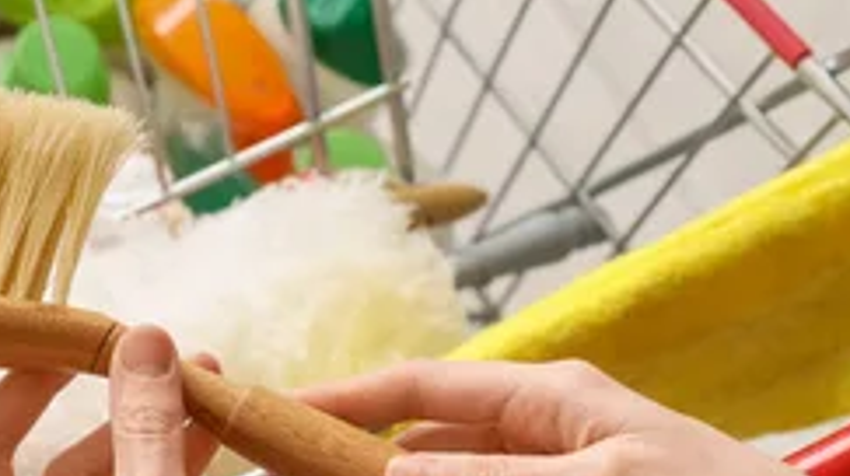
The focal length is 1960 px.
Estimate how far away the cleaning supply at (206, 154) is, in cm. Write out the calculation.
Edge pixels: (168, 121), (228, 206)
Real size ≈ 4.6 cm
Size in pixels = √((228 − 168)² + (206 − 121)²) = 104 px
Distance from the camera = focal length × real size / size in pixels = 1960 × 4.6 / 104 = 86.7 cm
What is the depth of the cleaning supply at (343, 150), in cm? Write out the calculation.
Edge pixels: (295, 152), (386, 152)
Real size ≈ 4.0 cm
Size in pixels = 386 − 295 = 91 px
Distance from the camera = focal length × real size / size in pixels = 1960 × 4.0 / 91 = 86.2 cm
